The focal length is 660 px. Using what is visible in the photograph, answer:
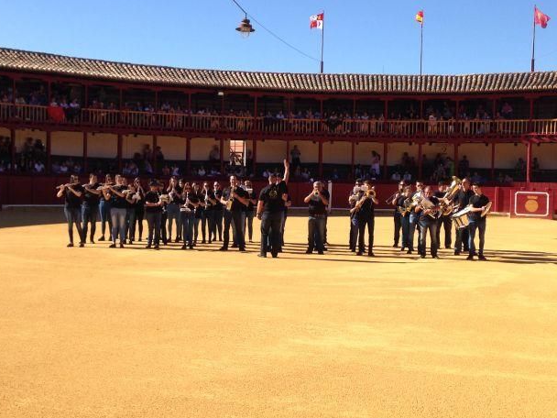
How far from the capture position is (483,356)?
611 cm

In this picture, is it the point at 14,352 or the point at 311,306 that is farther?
the point at 311,306

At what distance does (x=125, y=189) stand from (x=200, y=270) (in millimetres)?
4667

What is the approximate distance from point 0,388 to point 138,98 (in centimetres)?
3036

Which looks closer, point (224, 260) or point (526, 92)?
point (224, 260)

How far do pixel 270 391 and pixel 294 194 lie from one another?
27626 mm

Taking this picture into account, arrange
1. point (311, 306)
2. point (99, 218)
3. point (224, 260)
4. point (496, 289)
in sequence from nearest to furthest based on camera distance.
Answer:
point (311, 306) < point (496, 289) < point (224, 260) < point (99, 218)

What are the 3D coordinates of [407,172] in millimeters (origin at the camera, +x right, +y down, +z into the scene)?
(6659, -1880, 34165)

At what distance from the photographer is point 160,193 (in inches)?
597

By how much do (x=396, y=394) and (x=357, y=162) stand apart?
31.2 metres

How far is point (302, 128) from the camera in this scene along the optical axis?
3385 cm

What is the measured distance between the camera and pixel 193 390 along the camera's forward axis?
5.01 meters

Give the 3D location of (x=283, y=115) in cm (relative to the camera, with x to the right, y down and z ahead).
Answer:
(27, -502, 3502)

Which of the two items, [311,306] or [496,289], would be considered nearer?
[311,306]

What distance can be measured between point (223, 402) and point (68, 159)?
94.8ft

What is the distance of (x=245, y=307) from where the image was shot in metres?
8.04

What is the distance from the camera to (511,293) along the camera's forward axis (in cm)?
940

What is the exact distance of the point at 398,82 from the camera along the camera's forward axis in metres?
35.2

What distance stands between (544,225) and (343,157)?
1285 cm

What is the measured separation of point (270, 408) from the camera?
15.3ft

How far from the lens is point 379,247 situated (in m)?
15.9

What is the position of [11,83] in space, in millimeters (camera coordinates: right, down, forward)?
(-12737, -5962, 30941)

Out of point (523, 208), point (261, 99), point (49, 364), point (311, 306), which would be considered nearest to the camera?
point (49, 364)
